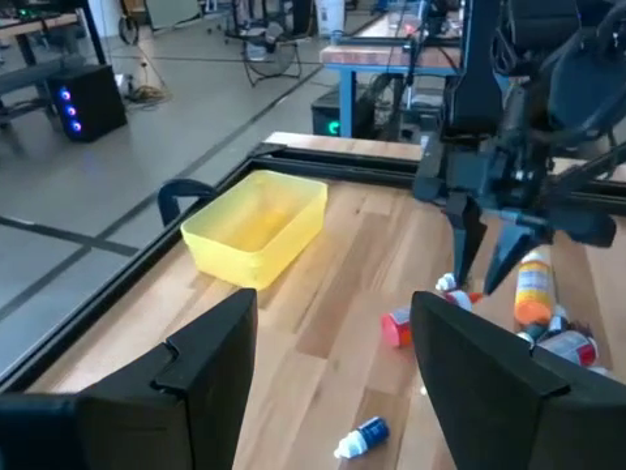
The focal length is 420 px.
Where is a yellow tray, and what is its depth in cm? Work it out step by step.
Position in the image: (254, 227)
Edges: (202, 271), (322, 183)
Apparent size = sqrt((322 - 202)^2 + (271 - 183)^2) = 149 px
Physical size ≈ 20.9 cm
Distance = focal length * physical size / apparent size = 420 * 20.9 / 149 = 58.9 cm
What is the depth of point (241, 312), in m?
0.089
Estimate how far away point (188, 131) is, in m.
3.403
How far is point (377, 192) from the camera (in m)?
0.716
